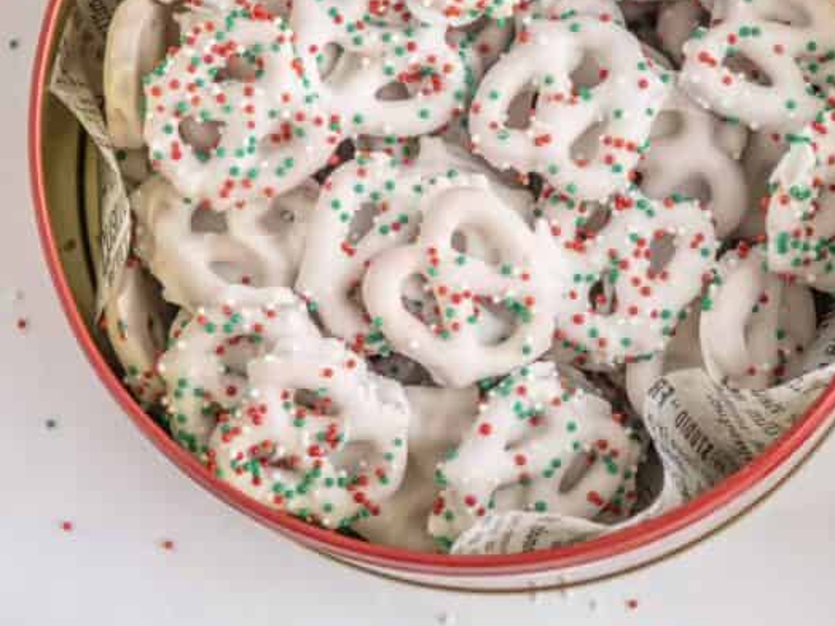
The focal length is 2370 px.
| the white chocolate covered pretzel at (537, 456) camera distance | 52.0 cm |
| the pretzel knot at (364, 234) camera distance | 53.9 cm |
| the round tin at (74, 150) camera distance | 54.4 cm |
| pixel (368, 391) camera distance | 51.9 cm |
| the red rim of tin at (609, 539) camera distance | 48.9 cm |
